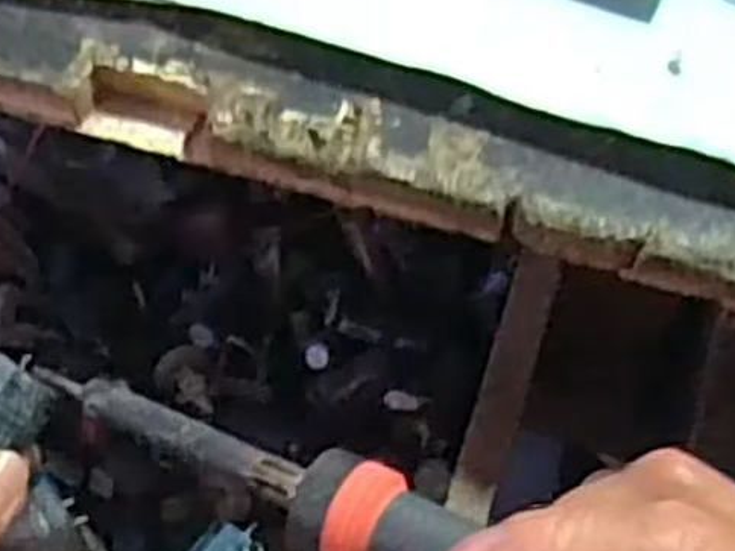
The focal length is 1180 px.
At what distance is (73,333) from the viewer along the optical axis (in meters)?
0.408

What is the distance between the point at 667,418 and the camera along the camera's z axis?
0.473m

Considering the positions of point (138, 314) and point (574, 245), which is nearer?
point (574, 245)

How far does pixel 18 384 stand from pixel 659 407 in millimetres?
267

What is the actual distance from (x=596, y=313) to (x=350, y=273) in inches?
4.15

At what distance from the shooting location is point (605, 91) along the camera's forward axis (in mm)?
297

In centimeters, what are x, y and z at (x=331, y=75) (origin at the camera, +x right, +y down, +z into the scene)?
(-1.0, -5.3, 30.9)

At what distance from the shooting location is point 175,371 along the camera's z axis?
41.2 centimetres

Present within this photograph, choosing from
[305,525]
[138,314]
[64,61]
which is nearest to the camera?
[305,525]

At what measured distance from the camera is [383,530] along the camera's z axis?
0.864ft

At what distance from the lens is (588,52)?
0.303 m

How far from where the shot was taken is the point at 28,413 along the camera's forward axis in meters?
0.312

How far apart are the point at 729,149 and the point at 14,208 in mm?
250

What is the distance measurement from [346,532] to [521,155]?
0.103m

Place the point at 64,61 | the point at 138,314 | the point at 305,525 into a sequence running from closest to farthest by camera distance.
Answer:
the point at 305,525 < the point at 64,61 < the point at 138,314

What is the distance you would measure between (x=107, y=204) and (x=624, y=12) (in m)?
0.205

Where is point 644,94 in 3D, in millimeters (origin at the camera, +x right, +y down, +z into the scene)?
(69, -45, 295)

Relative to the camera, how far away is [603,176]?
293mm

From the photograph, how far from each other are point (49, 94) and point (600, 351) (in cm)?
26.3

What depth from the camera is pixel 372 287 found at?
455 millimetres

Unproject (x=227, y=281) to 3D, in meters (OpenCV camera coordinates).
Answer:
(-0.052, 0.002, 0.436)
